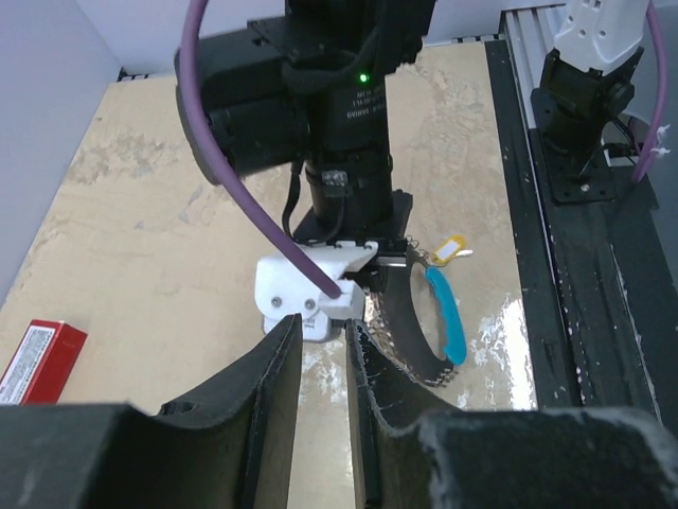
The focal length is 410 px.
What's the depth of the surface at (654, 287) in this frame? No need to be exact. 434 millimeters.
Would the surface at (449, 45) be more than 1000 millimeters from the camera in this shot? No.
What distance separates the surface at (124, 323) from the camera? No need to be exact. 534 millimeters.
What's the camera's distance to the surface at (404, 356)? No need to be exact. 387 millimeters.
